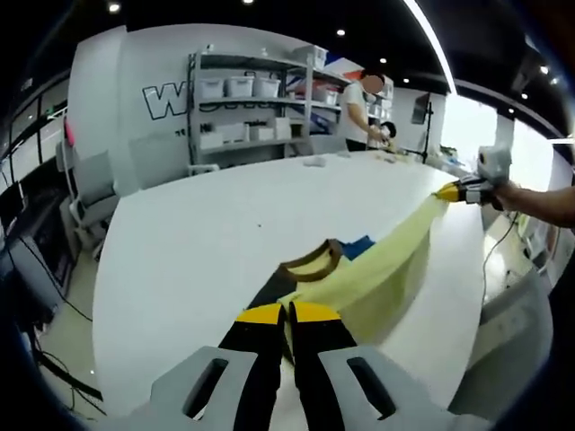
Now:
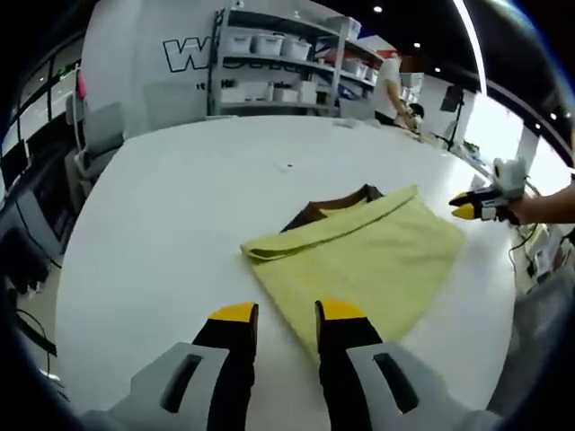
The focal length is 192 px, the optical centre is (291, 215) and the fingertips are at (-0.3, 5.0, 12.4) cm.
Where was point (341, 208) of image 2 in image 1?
[308, 263]
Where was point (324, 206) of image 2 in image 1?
[293, 264]
